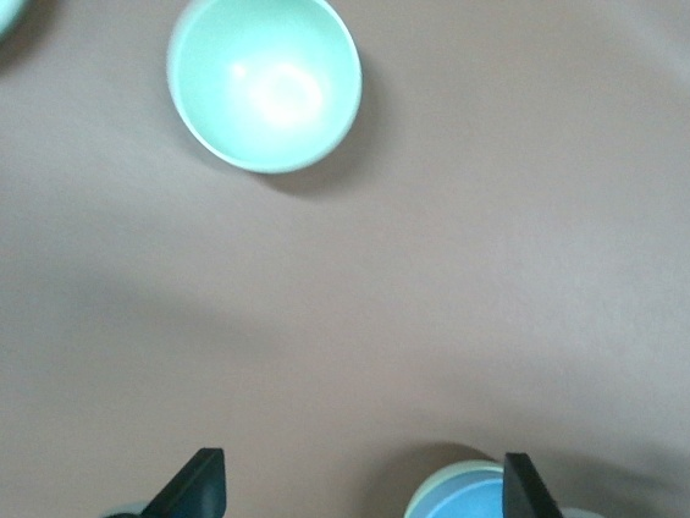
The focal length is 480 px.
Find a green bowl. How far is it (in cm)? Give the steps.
Pixel: (264, 72)
Edge pixels: (169, 86), (360, 86)
Size in pixels = 360 - 169 = 191 px
True size ~ 13.7 cm
Distance from the camera = focal length * true size / size in pixels = 480 * 13.7 / 191 = 34.4 cm
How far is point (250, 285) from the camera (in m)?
0.402
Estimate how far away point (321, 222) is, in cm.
40.1
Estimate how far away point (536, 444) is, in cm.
42.7
